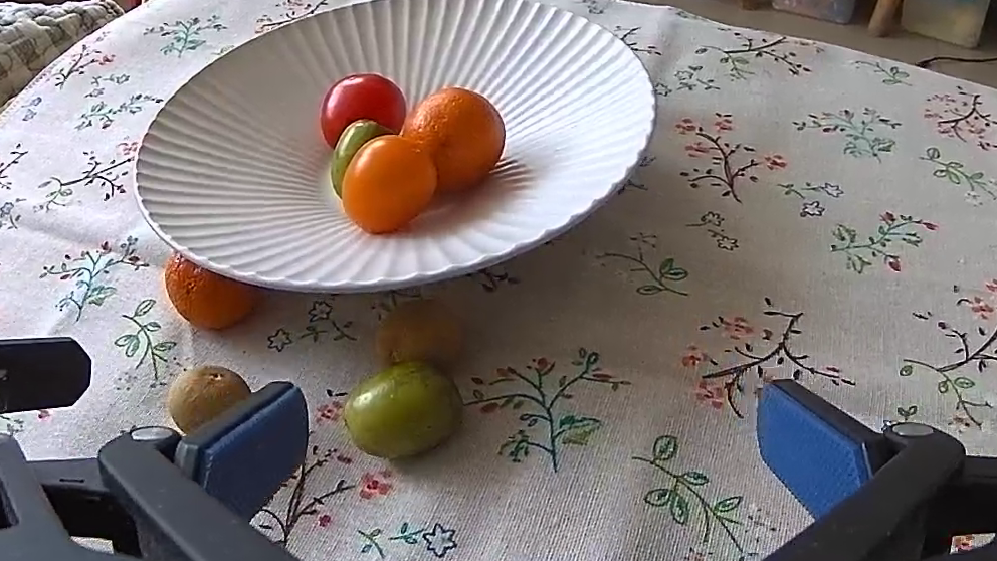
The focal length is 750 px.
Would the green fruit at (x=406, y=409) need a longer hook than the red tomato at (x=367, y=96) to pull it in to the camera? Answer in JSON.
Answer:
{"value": "no"}
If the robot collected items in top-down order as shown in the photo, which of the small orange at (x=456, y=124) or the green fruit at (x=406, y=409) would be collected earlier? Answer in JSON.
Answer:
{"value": "the small orange"}
